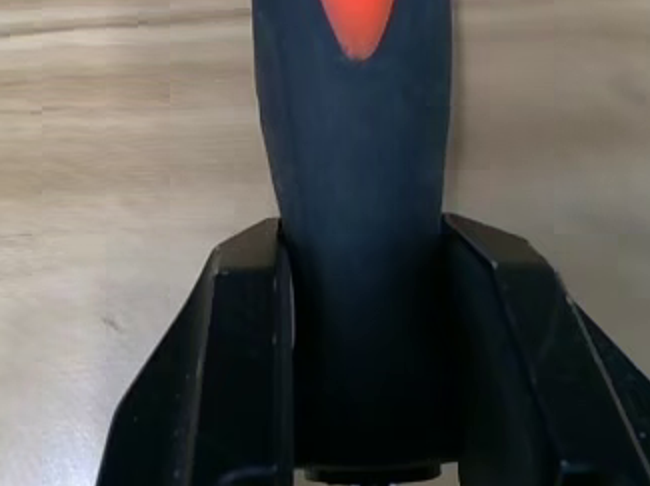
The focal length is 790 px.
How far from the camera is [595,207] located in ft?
0.40

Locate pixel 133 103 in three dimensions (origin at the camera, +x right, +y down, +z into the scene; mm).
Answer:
(-31, -22, 124)

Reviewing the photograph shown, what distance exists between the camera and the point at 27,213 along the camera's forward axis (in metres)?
0.12

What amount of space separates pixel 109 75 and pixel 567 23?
75mm

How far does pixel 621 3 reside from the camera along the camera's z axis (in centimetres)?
13.0

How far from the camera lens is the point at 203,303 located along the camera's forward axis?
0.08m

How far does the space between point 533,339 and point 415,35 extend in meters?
0.04

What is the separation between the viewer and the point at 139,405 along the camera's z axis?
0.07 metres

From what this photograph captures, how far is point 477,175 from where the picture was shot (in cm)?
12.2

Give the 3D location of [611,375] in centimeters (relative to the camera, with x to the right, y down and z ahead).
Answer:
(2.5, 1.2, 7.1)

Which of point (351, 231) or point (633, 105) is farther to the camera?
point (633, 105)

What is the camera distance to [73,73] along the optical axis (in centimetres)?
12.5

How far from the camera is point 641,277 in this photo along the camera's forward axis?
4.68 inches

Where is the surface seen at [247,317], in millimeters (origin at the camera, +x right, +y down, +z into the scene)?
(-7, 7, 73)

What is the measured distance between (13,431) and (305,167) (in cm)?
5.9

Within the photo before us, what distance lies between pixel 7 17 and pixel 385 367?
0.294 ft

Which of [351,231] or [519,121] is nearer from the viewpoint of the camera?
[351,231]

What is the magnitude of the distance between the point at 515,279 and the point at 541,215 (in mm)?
45

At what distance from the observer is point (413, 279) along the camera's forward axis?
88mm

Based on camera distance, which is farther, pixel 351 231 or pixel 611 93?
pixel 611 93
